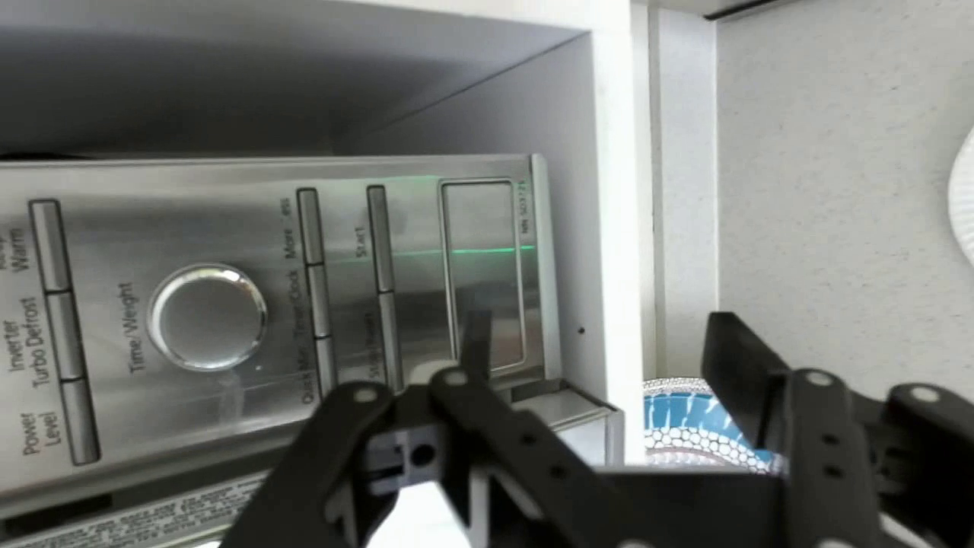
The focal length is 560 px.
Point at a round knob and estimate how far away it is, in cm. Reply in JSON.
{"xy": [208, 307], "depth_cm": 14.6}
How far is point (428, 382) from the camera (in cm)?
12.0
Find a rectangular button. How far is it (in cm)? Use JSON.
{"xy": [46, 210], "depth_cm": 13.7}
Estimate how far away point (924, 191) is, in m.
0.556
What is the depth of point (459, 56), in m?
0.220
